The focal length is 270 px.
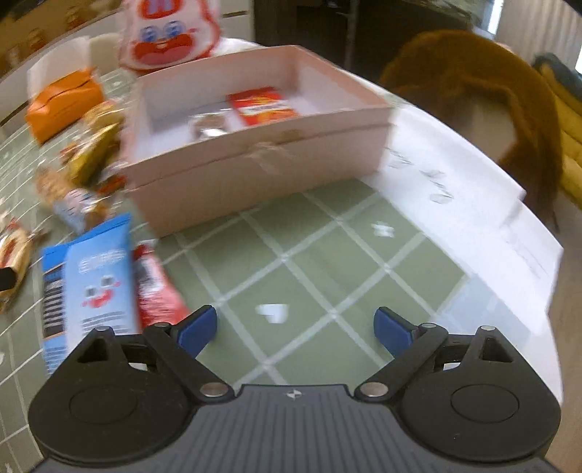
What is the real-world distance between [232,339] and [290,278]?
5.3 centimetres

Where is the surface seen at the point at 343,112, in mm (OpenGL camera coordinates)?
(34, 92, -169)

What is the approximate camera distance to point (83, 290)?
0.442ft

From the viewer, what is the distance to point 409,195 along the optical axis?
0.22 m

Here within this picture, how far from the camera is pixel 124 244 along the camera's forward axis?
0.15m

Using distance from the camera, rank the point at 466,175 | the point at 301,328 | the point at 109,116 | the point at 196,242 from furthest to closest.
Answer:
1. the point at 109,116
2. the point at 466,175
3. the point at 196,242
4. the point at 301,328

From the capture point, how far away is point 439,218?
20.4 cm

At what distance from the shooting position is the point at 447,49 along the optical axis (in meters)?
0.43

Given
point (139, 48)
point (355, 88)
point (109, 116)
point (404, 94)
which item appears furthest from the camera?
point (404, 94)

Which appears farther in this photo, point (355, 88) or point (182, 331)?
point (355, 88)

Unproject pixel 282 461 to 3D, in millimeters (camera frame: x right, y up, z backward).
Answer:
(-2, -38, -37)

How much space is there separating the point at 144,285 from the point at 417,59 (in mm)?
697

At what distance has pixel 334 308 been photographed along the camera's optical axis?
162 mm

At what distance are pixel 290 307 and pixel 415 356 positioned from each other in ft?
0.33

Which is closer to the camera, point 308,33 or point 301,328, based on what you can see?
point 301,328

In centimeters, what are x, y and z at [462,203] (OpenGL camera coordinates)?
(15.5, 4.0, -21.5)

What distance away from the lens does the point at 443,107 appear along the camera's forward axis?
49.3 centimetres

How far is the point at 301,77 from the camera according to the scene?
0.29 meters

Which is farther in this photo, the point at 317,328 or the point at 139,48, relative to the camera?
the point at 139,48

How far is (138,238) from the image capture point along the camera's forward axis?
18.8 centimetres

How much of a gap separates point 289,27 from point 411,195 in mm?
2528

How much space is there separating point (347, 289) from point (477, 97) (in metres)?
0.56

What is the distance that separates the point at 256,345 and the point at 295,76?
31.9cm
